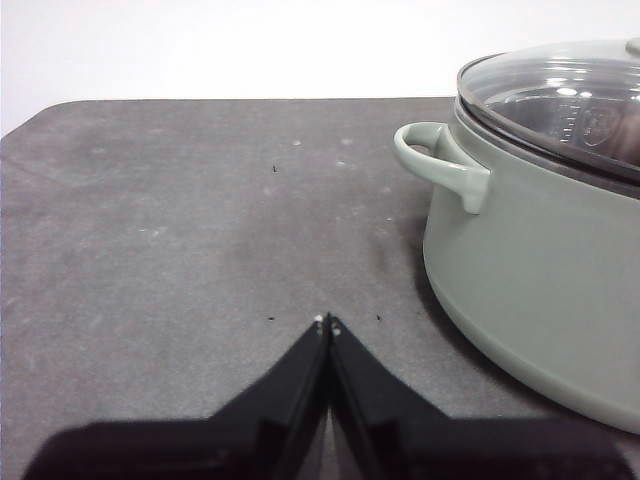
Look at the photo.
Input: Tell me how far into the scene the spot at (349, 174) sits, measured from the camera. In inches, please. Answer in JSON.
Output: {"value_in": 19.7}
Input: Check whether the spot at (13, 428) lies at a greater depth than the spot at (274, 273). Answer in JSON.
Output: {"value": false}
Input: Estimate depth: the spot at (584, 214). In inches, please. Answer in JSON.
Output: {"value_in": 7.3}
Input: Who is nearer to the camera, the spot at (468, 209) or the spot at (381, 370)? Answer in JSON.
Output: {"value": "spot at (381, 370)"}
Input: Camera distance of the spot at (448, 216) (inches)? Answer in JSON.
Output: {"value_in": 10.2}
